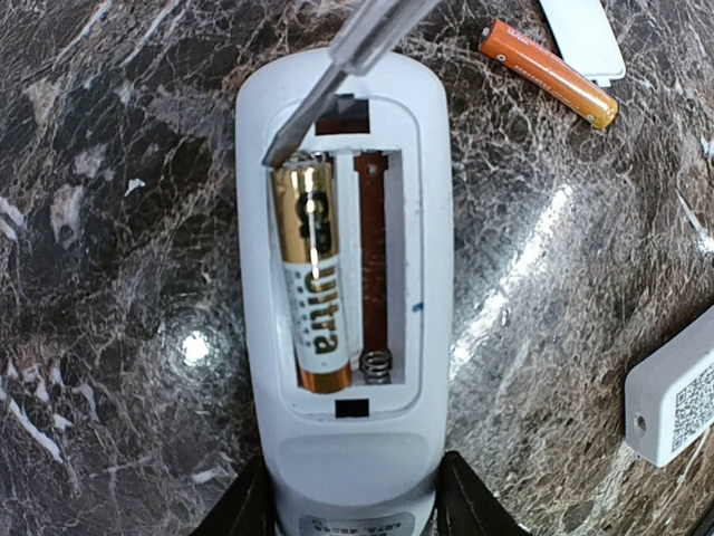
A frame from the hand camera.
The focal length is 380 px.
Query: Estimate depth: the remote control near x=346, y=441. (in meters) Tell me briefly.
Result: Close to 0.074 m.
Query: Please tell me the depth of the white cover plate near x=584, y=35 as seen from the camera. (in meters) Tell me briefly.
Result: Maybe 0.085 m.
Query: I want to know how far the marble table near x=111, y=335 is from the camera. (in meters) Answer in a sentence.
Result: The depth is 0.087 m.
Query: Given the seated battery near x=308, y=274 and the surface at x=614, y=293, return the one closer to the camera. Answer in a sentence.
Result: The seated battery near x=308, y=274 is nearer the lens.
